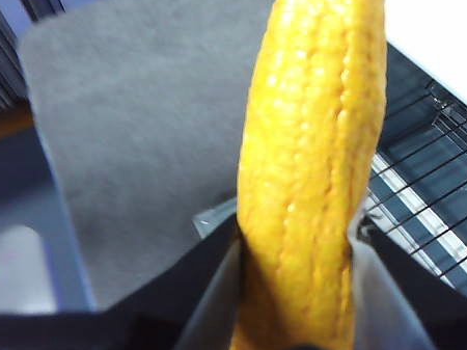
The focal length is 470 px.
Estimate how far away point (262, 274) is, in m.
0.114
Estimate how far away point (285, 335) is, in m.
0.112
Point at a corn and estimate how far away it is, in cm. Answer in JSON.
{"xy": [317, 92], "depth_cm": 10.9}
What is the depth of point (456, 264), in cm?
38.0
